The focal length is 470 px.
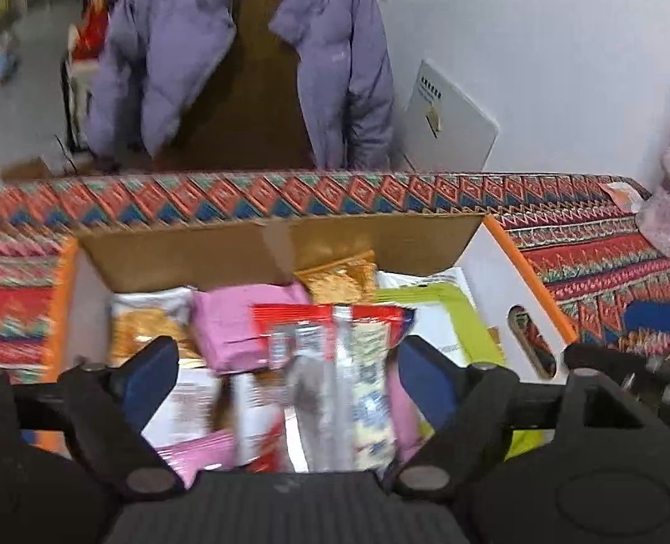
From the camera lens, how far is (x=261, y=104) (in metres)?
1.001

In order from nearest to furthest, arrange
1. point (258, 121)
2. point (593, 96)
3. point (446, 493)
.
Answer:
1. point (446, 493)
2. point (593, 96)
3. point (258, 121)

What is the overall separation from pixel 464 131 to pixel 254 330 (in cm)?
105.2

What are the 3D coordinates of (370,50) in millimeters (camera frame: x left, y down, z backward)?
(-87, -493, -963)

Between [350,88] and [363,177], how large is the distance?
0.584 metres

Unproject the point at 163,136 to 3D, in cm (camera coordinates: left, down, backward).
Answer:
(39.0, -30.7, -98.4)

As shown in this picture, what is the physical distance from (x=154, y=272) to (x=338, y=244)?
0.138m

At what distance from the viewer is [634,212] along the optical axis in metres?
0.598

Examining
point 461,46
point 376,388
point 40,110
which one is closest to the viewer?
point 376,388

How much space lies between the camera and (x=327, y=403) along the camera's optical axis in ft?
0.809

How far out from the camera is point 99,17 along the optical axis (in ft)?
3.520

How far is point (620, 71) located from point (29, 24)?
139.30 inches

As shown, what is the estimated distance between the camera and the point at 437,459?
70 millimetres

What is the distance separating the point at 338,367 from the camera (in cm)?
26.1

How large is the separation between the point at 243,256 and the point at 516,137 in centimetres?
88.7

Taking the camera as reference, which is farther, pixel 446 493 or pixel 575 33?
pixel 575 33

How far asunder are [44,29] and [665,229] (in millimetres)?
3496

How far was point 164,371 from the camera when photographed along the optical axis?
12.3 centimetres

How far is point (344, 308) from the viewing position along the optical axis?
0.953 feet

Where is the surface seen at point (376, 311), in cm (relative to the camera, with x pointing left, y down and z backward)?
(-2.6, 2.4, -29.1)

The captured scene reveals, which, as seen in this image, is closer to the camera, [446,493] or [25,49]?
[446,493]

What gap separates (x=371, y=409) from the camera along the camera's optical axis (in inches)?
9.87

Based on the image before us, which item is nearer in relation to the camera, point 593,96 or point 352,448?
point 352,448
